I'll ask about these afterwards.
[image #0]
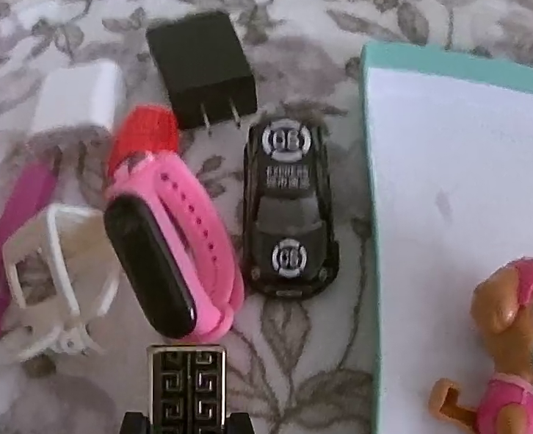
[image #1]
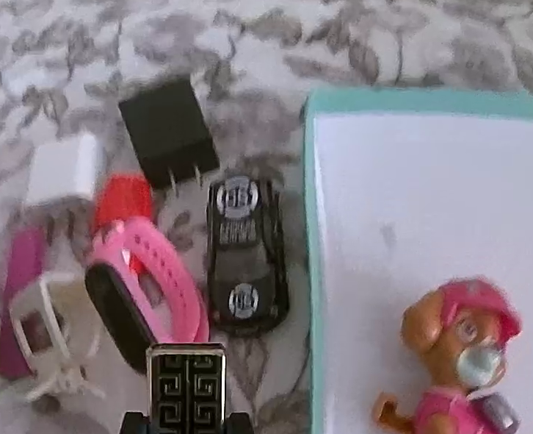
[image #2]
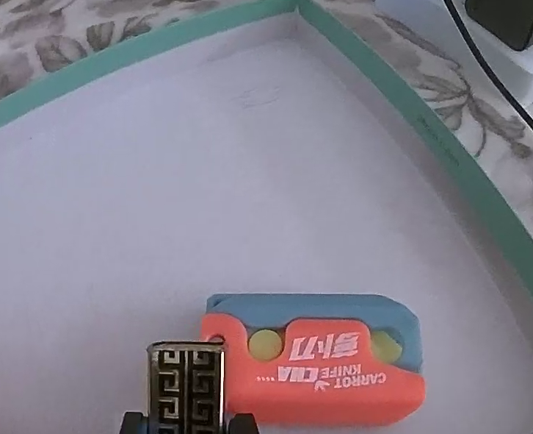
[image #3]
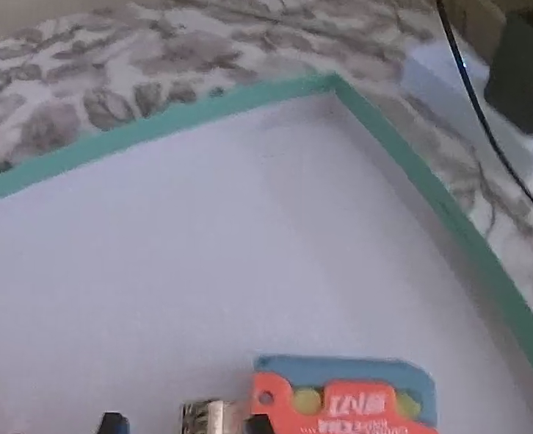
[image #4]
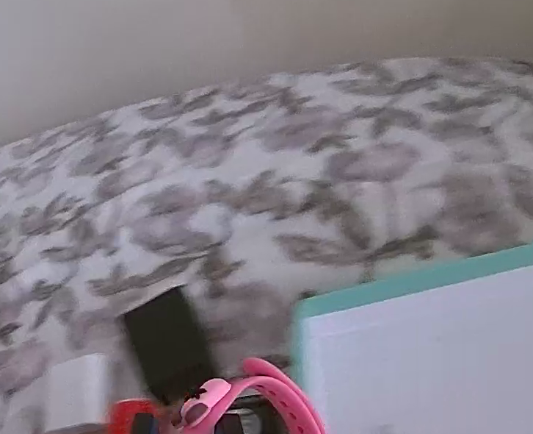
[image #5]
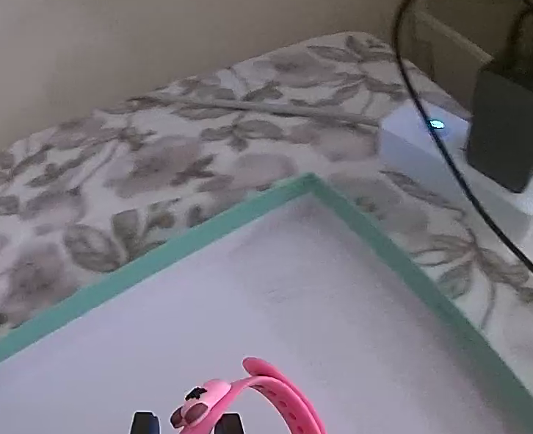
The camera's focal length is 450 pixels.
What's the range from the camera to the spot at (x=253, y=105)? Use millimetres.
354

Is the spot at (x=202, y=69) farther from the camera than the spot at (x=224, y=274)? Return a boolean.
True

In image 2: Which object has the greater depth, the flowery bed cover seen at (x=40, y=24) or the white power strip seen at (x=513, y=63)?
flowery bed cover

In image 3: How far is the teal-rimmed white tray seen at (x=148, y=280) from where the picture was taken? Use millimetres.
197

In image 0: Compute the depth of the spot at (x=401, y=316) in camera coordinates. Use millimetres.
150

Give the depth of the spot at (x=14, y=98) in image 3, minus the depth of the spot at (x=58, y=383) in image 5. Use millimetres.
96

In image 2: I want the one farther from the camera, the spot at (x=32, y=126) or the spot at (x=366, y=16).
spot at (x=366, y=16)

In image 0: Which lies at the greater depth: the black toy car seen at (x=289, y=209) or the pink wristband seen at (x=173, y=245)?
black toy car

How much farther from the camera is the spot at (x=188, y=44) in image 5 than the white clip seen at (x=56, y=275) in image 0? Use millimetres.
326

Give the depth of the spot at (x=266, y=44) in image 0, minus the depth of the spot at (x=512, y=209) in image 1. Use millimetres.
33

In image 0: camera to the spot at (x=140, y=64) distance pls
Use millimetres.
230

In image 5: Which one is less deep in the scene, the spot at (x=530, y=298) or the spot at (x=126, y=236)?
spot at (x=530, y=298)

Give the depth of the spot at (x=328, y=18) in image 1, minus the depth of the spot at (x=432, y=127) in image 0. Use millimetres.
109

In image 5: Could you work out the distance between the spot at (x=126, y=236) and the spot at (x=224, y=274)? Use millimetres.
71

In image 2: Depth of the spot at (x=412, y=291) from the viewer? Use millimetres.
159

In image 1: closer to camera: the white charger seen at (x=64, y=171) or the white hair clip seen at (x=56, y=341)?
white hair clip

